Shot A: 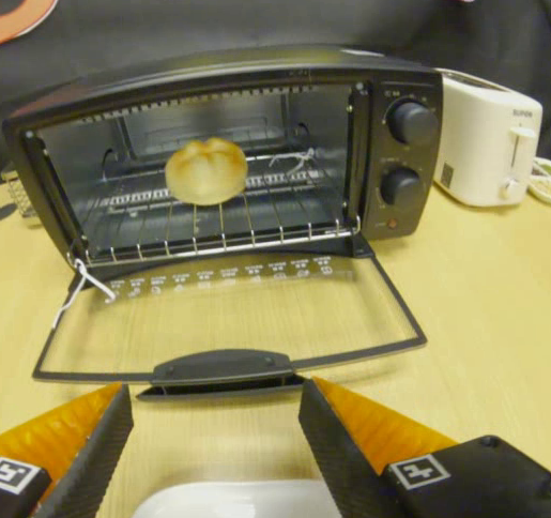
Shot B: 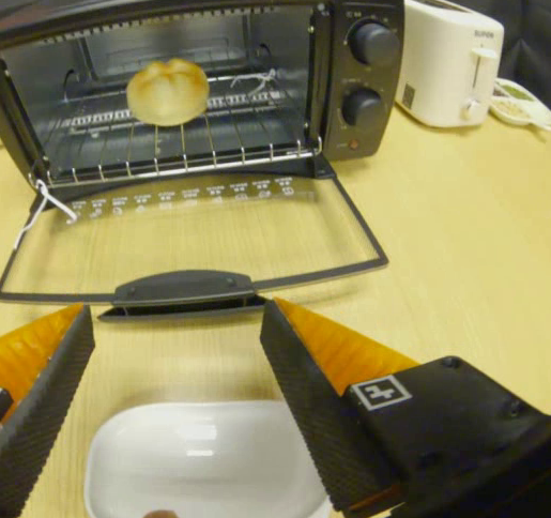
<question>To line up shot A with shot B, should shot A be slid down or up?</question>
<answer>up</answer>
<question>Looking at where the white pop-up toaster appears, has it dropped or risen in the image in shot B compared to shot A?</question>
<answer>risen</answer>
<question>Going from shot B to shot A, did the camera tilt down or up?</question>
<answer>up</answer>
